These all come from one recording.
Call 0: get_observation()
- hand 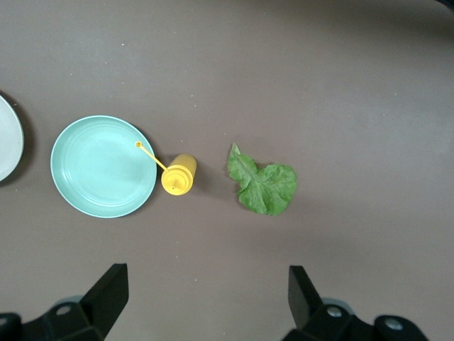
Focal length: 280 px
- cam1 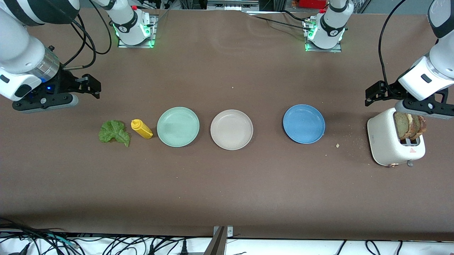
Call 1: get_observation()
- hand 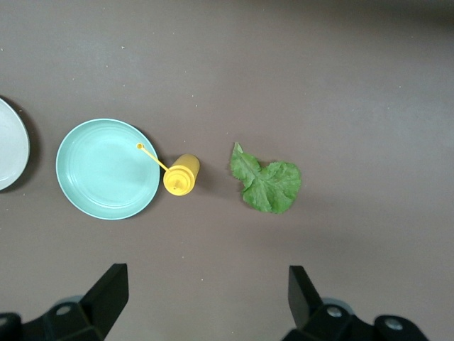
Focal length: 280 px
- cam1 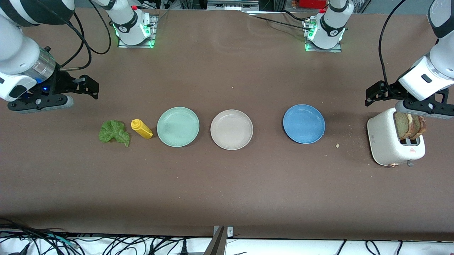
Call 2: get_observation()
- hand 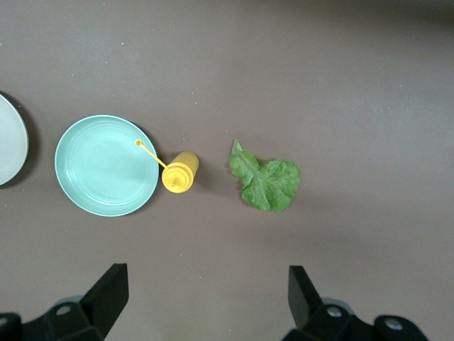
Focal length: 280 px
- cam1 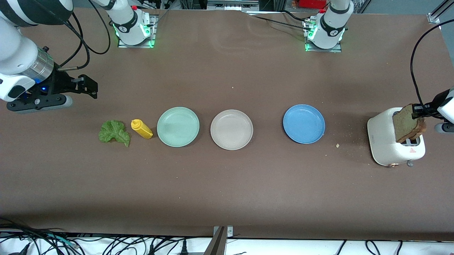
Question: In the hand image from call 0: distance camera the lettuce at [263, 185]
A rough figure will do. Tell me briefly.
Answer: Roughly 560 mm from the viewpoint.

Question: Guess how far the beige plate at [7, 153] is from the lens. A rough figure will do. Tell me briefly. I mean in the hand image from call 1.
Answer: 533 mm or so.

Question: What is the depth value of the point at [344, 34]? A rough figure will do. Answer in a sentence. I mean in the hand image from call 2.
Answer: It's 518 mm away.

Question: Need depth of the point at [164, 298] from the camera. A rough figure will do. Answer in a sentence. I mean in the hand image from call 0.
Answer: It's roughly 608 mm from the lens.

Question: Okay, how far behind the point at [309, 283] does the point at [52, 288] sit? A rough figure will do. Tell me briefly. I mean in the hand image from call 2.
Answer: 472 mm.

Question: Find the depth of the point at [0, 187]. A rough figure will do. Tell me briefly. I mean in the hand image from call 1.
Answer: Roughly 527 mm from the viewpoint.

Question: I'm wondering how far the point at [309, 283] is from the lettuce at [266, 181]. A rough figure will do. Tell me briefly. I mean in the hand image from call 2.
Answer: About 430 mm.

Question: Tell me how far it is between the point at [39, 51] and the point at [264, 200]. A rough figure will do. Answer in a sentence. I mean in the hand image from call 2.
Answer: The distance is about 514 mm.

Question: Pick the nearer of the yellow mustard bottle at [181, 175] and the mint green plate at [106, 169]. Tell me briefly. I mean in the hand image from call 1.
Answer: Closer: the yellow mustard bottle

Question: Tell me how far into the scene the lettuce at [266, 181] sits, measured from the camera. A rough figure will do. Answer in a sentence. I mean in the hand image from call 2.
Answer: The lettuce at [266, 181] sits about 555 mm away.

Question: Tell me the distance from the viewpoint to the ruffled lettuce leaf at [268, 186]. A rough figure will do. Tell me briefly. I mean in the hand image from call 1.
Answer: 558 mm, roughly.

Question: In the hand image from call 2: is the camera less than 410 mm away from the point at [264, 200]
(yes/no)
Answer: No.

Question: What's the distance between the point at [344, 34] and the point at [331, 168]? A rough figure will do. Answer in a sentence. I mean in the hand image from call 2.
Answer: It's about 260 mm.

